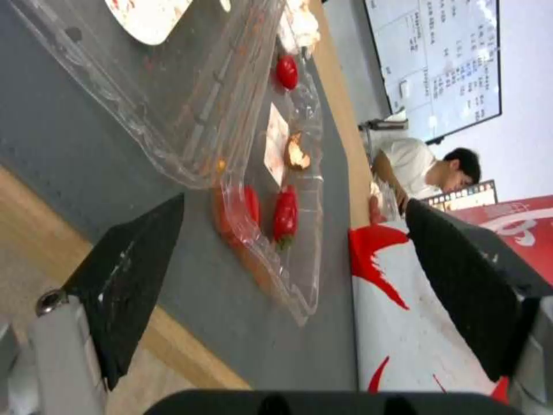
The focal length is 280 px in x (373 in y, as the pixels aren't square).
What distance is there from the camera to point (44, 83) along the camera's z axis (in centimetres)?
9.3

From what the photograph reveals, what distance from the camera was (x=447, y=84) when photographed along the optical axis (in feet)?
8.86

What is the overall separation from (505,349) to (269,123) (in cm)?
18.8

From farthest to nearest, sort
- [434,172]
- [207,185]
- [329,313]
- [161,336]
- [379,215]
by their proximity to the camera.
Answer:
[434,172]
[379,215]
[329,313]
[207,185]
[161,336]

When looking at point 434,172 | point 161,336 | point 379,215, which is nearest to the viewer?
point 161,336

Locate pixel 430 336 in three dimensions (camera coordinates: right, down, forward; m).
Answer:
(0.162, 0.101, 0.291)

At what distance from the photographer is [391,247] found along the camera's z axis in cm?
37.6

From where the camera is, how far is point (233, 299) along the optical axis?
16.1cm

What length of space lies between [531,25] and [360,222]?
275.9 cm

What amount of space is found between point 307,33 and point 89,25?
0.29m

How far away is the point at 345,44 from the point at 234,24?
3074 millimetres

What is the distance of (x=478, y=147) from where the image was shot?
283.7cm

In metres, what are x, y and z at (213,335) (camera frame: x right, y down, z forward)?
(-0.032, 0.049, 0.142)

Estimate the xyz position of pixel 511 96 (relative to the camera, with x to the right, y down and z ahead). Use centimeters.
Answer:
(214.9, -76.5, 252.1)

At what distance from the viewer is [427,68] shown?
2703 millimetres

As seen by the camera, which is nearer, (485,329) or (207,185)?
(485,329)

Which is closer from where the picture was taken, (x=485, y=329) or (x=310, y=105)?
(x=485, y=329)

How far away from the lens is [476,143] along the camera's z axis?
2824mm

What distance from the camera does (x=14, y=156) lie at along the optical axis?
8.3cm

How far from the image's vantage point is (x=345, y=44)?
295.3 centimetres

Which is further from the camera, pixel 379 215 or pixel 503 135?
pixel 503 135

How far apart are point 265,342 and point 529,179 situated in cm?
376.1

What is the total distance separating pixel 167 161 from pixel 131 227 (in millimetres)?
51
